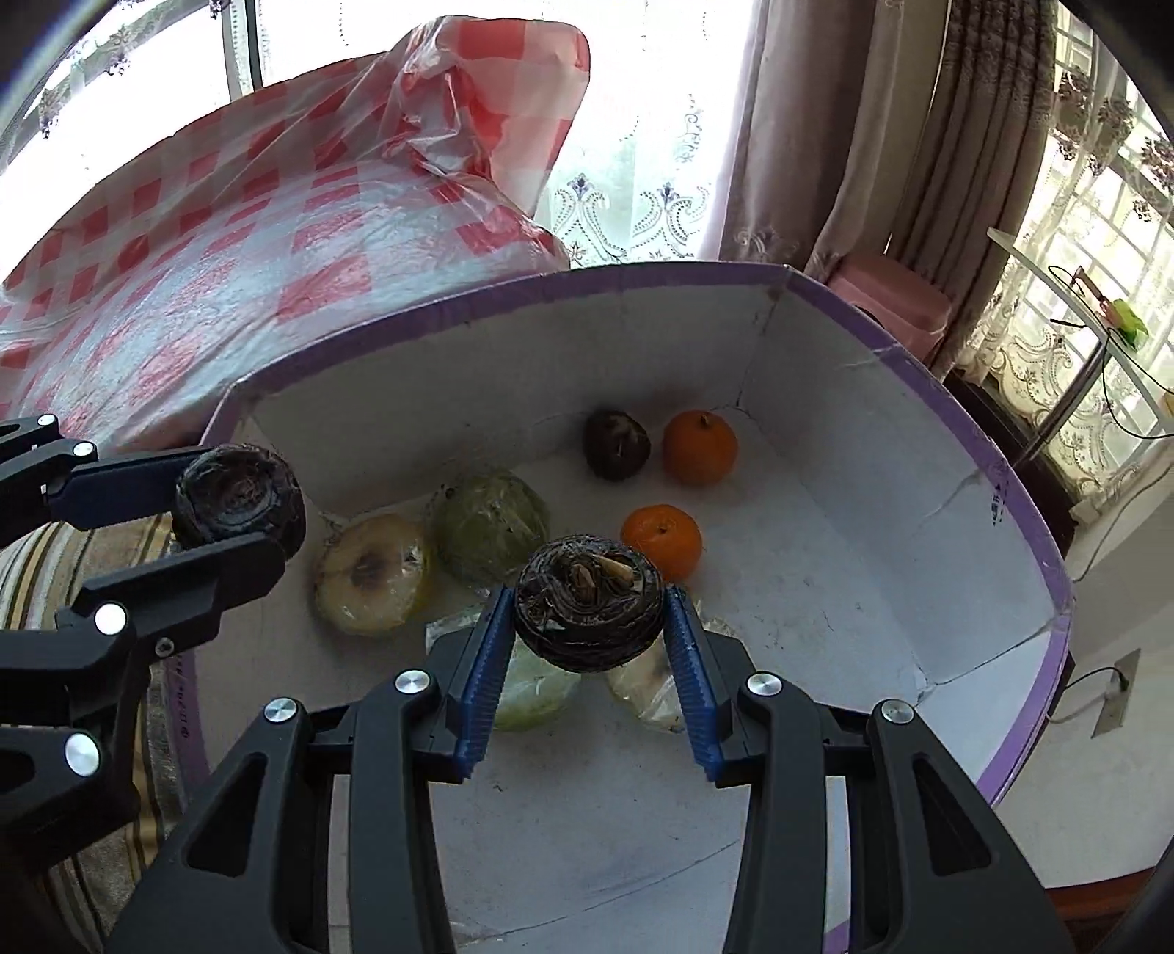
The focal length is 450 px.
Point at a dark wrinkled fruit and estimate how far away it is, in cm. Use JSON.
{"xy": [617, 445], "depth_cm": 25.3}
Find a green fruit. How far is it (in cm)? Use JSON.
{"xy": [491, 521], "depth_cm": 21.1}
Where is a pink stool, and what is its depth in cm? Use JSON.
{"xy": [899, 299], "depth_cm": 73.7}
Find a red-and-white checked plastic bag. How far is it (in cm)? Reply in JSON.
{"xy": [348, 194], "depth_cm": 31.0}
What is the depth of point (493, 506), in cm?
21.3
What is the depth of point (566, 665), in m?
0.110
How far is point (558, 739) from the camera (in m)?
0.183
